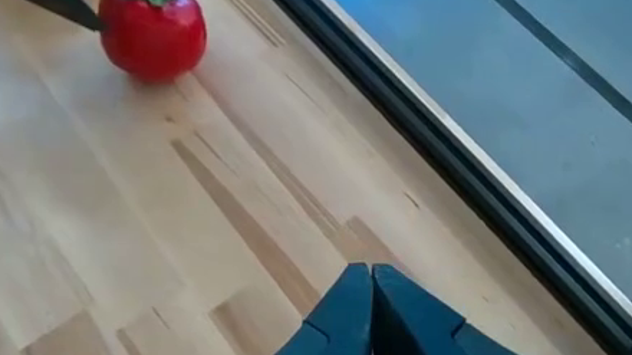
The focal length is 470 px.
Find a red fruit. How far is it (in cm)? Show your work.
Position in the image: (154, 35)
Endpoints: (100, 39), (200, 7)
Span in the image = √((200 - 100)² + (39 - 7)²) = 105 px
Real span ≈ 6.6 cm
Distance = focal length × real span / span in the image = 470 × 6.6 / 105 = 29.5 cm
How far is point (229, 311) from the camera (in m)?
0.277
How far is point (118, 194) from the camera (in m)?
0.296
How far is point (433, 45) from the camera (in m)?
1.609
